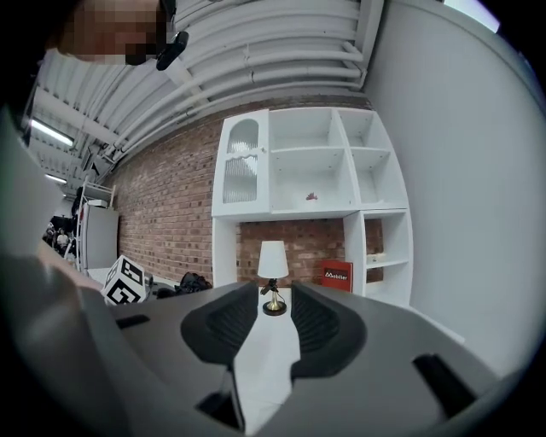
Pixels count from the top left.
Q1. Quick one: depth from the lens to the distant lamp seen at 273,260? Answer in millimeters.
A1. approx. 602 mm

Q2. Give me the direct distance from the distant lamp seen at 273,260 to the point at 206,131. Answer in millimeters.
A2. approx. 1512 mm

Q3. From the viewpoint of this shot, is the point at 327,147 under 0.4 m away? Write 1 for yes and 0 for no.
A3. 0

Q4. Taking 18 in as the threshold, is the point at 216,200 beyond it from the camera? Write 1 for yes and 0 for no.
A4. 1

